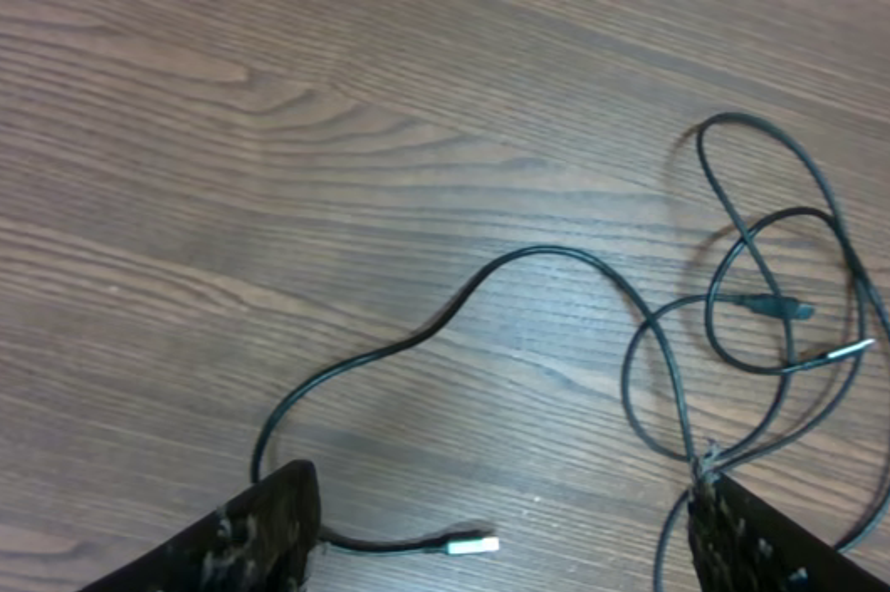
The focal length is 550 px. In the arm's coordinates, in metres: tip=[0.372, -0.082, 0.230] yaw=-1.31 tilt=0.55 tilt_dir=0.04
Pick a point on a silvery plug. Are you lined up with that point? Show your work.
Silvery plug: at (471, 542)
Where the gripper would land: (457, 386)
Error right in the picture ≈ 0.010 m
Error up in the picture ≈ -0.092 m
Picture right, in the arm's axes = (cos(yaw), sin(yaw)) = (cos(-1.31), sin(-1.31)) = (0.258, -0.966)
Picture up, in the arm's axes = (-sin(yaw), cos(yaw)) = (0.966, 0.258)
Move = error right × picture right + error up × picture up = 0.010 × (0.258, -0.966) + (-0.092) × (0.966, 0.258) = (-0.086, -0.033) m
New position = tip + move = (0.372, -0.082) + (-0.086, -0.033) = (0.286, -0.115) m
Length of the move = √((-0.086)² + (-0.033)²) = 0.092 m
Lined up (within 0.02 m)? 0.092 ≥ 0.02, so no
